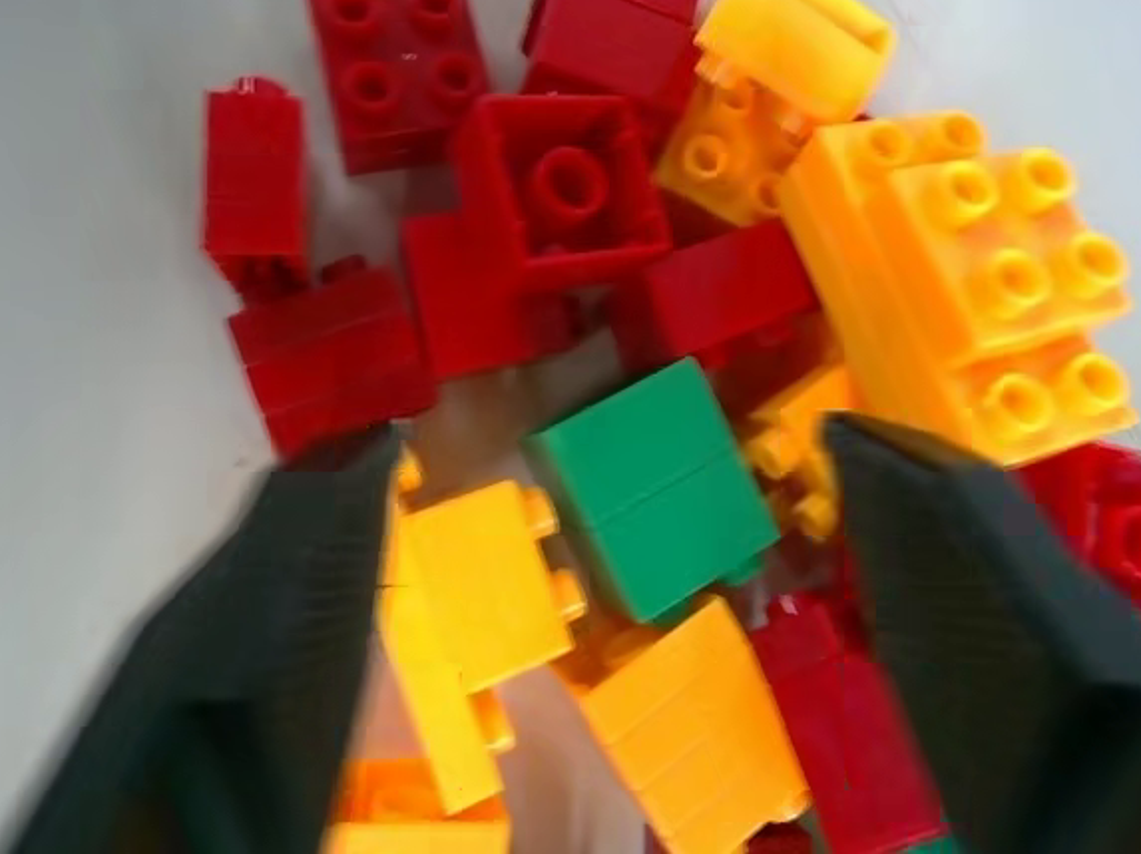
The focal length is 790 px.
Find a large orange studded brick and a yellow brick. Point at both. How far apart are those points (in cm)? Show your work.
Large orange studded brick: at (676, 703), depth ~ 12.2 cm
Yellow brick: at (781, 28), depth ~ 13.5 cm
Offset across the image ~ 11.3 cm
Depth offset = 13.5 - 12.2 = 1.3 cm
Total distance = sqrt(offset across the image**2 + depth offset**2) = sqrt(11.3**2 + 1.3**2) = 11.4 cm
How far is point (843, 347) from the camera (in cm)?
13.7
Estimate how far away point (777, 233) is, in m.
0.141
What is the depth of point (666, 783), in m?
0.120
